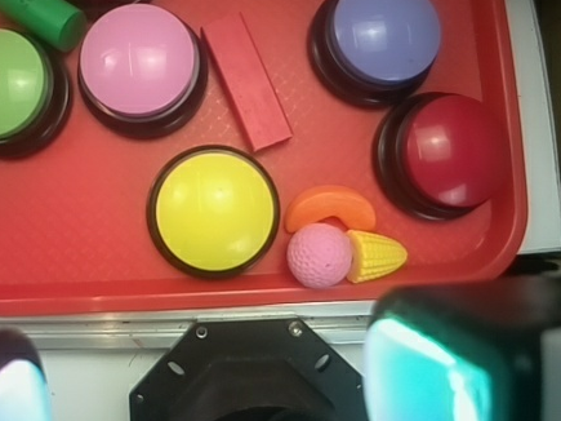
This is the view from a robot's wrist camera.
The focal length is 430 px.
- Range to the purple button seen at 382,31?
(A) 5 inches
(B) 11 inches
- B
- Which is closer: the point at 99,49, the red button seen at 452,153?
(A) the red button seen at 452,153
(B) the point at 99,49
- B
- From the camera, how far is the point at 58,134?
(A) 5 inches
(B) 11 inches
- B
